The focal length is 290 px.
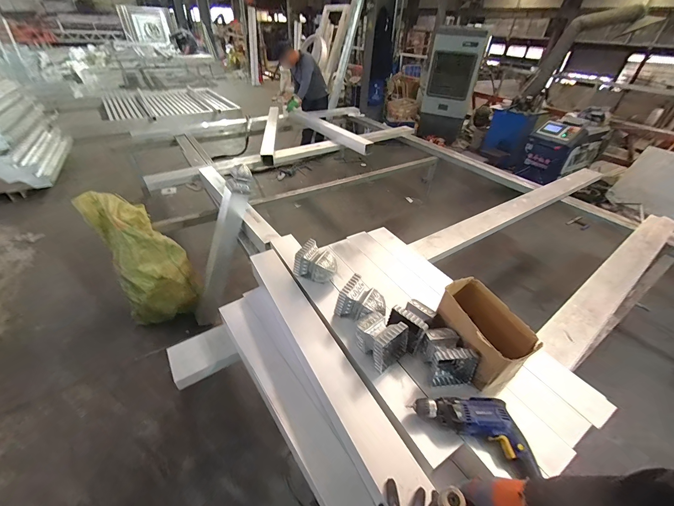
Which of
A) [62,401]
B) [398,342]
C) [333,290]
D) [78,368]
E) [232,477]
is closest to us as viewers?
[398,342]

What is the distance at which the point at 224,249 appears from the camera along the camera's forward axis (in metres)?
1.638

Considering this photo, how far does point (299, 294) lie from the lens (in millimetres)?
974

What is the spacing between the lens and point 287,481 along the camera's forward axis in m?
1.218

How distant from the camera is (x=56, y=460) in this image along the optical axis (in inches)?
47.95

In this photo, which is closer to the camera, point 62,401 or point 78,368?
point 62,401

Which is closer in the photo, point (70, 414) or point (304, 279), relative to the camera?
point (304, 279)

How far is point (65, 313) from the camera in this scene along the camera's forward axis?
5.842 feet

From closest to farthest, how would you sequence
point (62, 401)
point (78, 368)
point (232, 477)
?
point (232, 477), point (62, 401), point (78, 368)

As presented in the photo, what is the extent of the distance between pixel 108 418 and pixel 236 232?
3.465 ft

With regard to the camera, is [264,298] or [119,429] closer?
[264,298]

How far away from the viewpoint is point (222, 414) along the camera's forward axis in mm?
1425

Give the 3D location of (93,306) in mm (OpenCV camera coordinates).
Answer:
(-1555, 342, 1844)

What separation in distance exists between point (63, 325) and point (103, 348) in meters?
0.356

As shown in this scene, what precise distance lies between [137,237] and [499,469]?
1.621m

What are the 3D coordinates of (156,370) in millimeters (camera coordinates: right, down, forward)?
(-968, 628, 1548)

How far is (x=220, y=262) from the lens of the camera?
5.426ft

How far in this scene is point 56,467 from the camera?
1.201 metres

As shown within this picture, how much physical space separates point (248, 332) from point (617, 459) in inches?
66.91

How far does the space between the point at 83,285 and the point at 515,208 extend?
2910 millimetres

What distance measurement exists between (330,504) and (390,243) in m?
0.852

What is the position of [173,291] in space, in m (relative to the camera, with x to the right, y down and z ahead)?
(-0.916, 0.214, 1.620)

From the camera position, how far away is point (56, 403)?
1370mm
